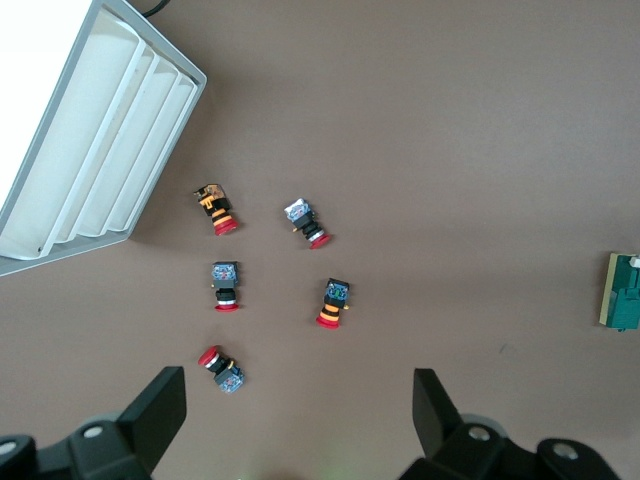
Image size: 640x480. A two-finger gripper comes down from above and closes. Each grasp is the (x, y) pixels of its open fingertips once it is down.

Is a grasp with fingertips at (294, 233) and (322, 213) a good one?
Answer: Yes

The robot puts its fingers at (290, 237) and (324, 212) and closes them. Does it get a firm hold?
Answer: Yes

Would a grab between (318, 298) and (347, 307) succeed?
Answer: Yes

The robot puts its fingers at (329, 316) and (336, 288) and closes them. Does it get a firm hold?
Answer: No

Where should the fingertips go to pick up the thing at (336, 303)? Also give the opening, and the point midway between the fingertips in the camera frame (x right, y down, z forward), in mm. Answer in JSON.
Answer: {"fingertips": [[317, 296], [349, 306]], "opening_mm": 56, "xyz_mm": [17, 94, 633]}

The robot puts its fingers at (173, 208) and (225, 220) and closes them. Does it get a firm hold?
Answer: No

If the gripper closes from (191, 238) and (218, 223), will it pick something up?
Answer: No

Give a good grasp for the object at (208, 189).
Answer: [[205, 215], [233, 200]]

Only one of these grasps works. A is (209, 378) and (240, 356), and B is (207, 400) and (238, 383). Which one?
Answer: A

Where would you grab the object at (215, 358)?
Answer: [[211, 376], [236, 357]]

